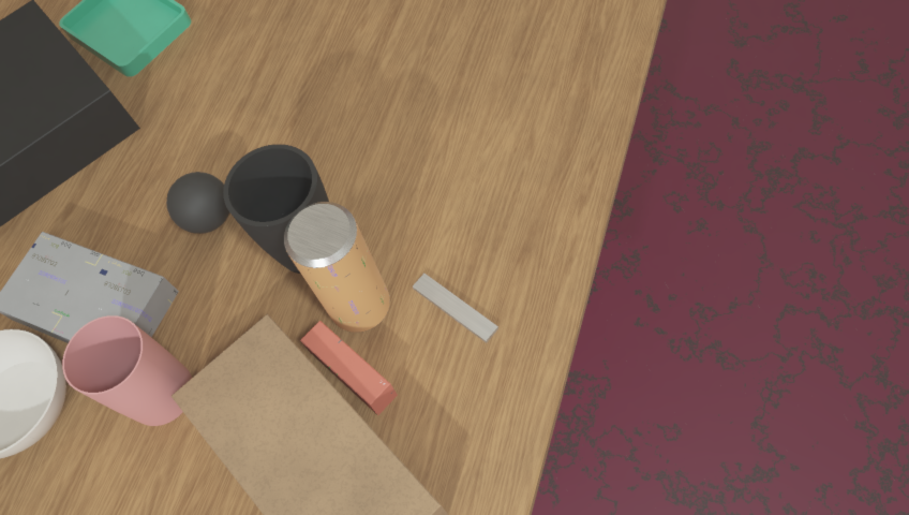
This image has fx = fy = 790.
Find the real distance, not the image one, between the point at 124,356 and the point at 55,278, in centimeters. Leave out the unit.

10.8

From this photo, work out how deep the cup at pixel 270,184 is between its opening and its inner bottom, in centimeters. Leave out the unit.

9.9

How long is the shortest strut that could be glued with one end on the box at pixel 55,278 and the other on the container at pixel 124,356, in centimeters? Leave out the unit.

0.6

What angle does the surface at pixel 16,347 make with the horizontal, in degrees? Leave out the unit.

65

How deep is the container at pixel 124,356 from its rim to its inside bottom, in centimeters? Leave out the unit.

8.8

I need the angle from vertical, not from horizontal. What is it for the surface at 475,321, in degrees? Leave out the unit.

90

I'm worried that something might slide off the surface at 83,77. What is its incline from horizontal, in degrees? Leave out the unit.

0

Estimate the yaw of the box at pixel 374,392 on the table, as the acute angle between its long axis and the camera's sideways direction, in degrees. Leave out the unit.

43

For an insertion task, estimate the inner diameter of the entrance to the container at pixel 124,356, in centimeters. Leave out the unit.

5.8

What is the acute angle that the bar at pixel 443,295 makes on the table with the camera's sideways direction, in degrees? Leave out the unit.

40

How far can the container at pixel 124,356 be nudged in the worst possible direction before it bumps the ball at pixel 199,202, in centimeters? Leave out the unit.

11.0

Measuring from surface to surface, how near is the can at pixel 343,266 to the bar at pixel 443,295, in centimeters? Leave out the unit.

2.1

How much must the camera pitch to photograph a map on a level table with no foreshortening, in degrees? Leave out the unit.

27

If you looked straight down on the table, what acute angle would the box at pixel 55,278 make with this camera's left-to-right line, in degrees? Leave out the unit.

23

